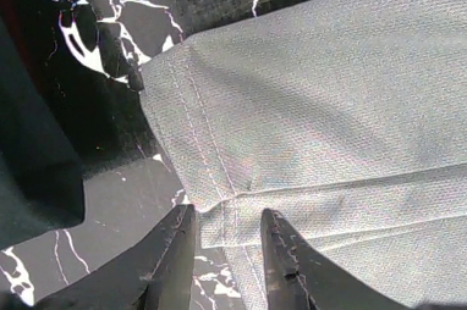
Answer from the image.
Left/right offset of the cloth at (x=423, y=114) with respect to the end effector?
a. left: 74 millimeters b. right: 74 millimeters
b

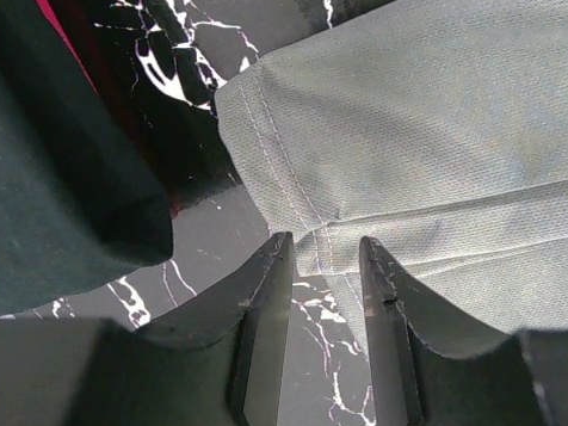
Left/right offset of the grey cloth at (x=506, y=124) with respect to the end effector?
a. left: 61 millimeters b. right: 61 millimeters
b

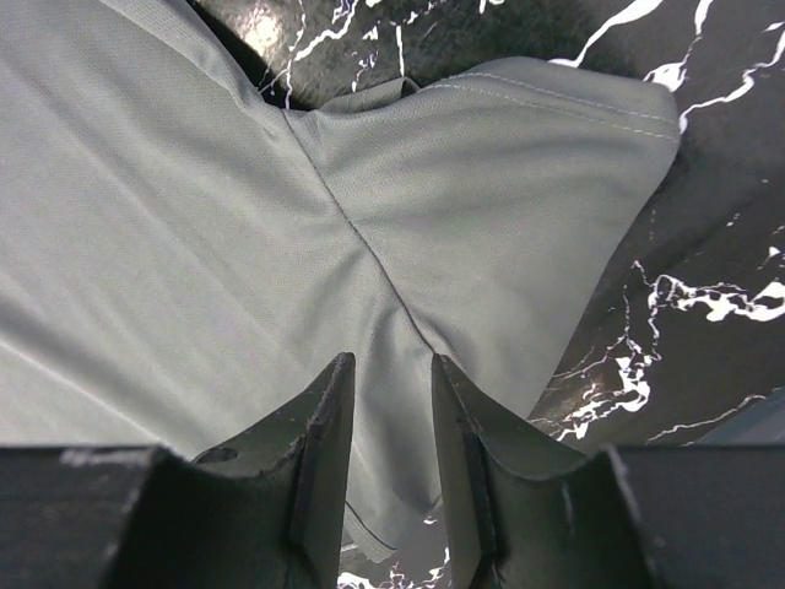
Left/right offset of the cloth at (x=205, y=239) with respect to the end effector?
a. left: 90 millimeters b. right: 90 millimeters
a

